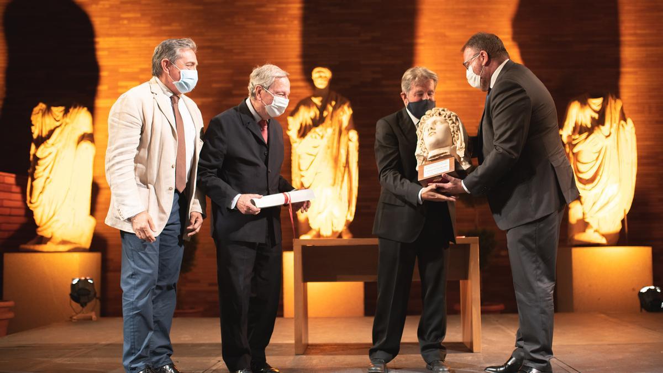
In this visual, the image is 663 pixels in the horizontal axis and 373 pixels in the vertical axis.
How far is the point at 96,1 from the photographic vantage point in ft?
22.1

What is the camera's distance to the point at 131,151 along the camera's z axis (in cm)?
265

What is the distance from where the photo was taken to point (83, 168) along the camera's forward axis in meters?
6.44

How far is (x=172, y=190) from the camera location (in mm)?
2764

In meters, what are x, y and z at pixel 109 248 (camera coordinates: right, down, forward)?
(-2.37, 0.66, 6.69)

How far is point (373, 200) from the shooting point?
21.8 feet

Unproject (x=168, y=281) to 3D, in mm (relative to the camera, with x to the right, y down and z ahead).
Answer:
(-737, 430, 2840)

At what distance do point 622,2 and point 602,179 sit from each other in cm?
198

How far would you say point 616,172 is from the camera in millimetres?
6121

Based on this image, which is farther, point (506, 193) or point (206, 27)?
point (206, 27)

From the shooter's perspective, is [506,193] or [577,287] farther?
[577,287]

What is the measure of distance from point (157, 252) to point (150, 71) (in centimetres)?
435

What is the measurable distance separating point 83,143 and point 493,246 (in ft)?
13.9

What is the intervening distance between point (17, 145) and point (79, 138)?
844 mm

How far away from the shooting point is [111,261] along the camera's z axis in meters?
6.67

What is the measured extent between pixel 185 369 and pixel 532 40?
5.07 meters

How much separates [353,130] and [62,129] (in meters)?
3.00

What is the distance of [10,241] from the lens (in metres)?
6.59

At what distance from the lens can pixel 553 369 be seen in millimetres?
3018

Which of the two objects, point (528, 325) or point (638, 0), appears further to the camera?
point (638, 0)

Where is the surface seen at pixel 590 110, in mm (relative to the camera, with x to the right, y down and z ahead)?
(2584, -756, 6258)
